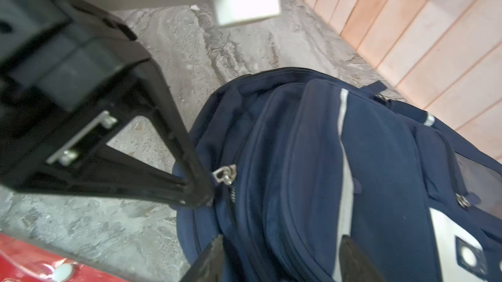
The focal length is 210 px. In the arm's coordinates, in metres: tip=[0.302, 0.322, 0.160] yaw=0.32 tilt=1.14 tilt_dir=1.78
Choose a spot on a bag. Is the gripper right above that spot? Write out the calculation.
Bag: at (328, 161)
Where the gripper would land: (259, 263)
Error right in the picture ≈ 0.058 m
Error up in the picture ≈ 0.074 m
Picture right, in the arm's axes = (cos(yaw), sin(yaw)) = (cos(0.32), sin(0.32)) = (0.949, 0.315)
Picture up, in the arm's axes = (-sin(yaw), cos(yaw)) = (-0.315, 0.949)
Move = error right × picture right + error up × picture up = 0.058 × (0.949, 0.315) + 0.074 × (-0.315, 0.949) = (0.032, 0.088) m
New position = tip + move = (0.302, 0.322) + (0.032, 0.088) = (0.334, 0.410) m
Distance to move = √(0.032² + 0.088²) = 0.094 m
Lined up (within 0.02 m)? 0.094 ≥ 0.02, so no
